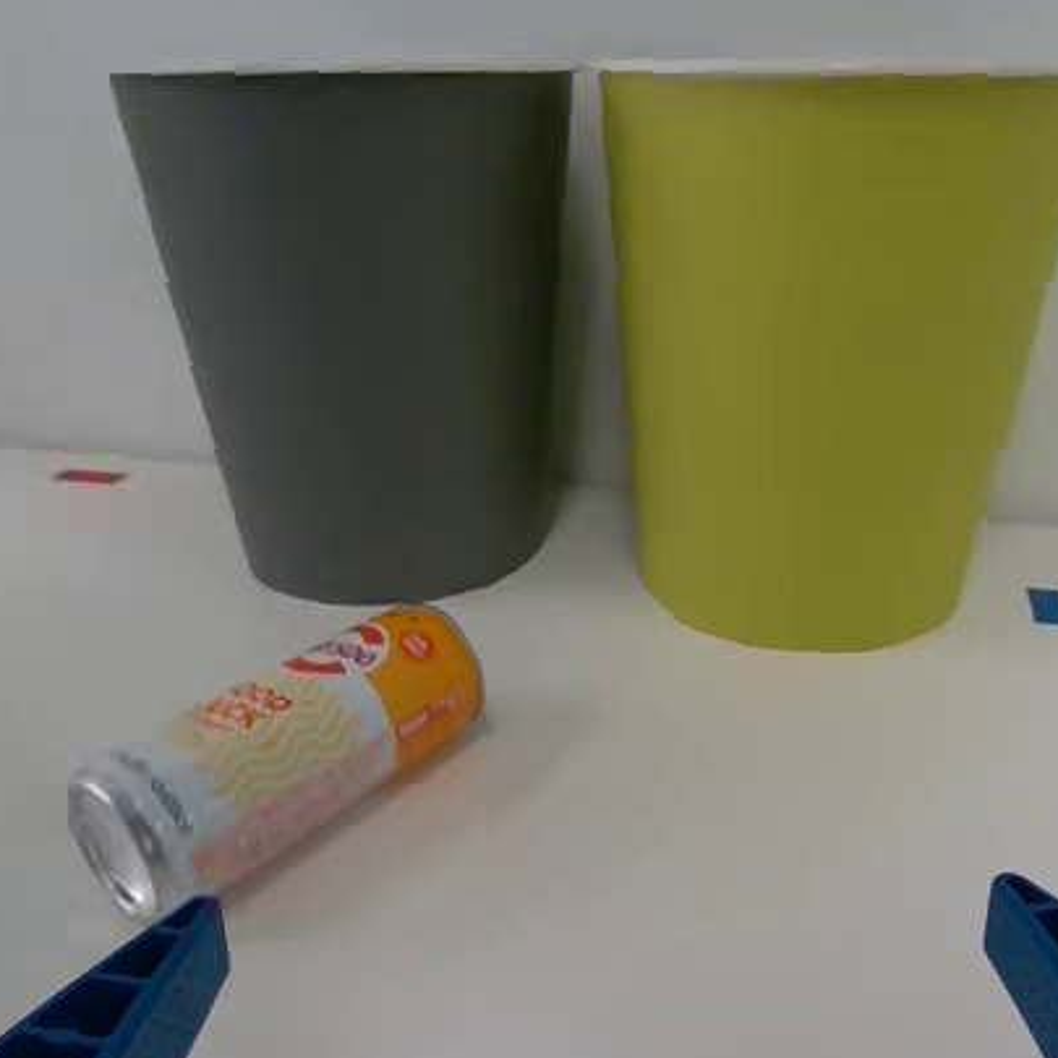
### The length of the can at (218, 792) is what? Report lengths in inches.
Looks like 5.5 in.

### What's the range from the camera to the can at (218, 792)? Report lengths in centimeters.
Its depth is about 29.5 cm.

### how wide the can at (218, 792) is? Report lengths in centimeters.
Just about 5.3 cm.

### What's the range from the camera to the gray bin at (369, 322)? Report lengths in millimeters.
That's 425 mm.

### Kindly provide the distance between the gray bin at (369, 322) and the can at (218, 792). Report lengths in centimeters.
Just about 21.7 cm.

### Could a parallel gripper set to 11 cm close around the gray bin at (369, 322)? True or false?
false

